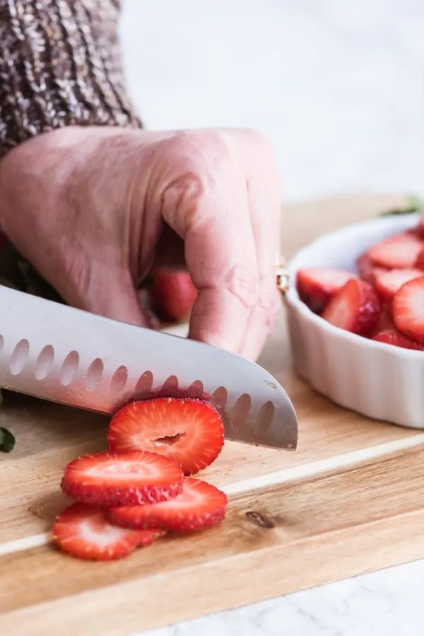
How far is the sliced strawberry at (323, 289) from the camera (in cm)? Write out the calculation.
Edges: (296, 276), (356, 276)
Real size ≈ 2.2 cm
Apparent size = 356 - 296 = 60 px
Focal length ≈ 1650 px
Depth = focal length * real size / apparent size = 1650 * 2.2 / 60 = 60.5 cm
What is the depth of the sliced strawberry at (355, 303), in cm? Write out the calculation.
Edges: (368, 283), (342, 329)
Real size ≈ 1.8 cm
Apparent size = sqrt((368 - 342)^2 + (329 - 283)^2) = 53 px
Depth = focal length * real size / apparent size = 1650 * 1.8 / 53 = 56.0 cm
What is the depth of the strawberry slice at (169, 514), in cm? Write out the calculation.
Edges: (120, 526), (215, 486)
Real size ≈ 2.9 cm
Apparent size = sqrt((215 - 120)^2 + (526 - 486)^2) = 103 px
Depth = focal length * real size / apparent size = 1650 * 2.9 / 103 = 46.5 cm
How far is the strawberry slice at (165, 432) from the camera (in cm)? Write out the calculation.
Edges: (116, 411), (223, 447)
Real size ≈ 3.4 cm
Apparent size = sqrt((223 - 116)^2 + (447 - 411)^2) = 113 px
Depth = focal length * real size / apparent size = 1650 * 3.4 / 113 = 49.6 cm
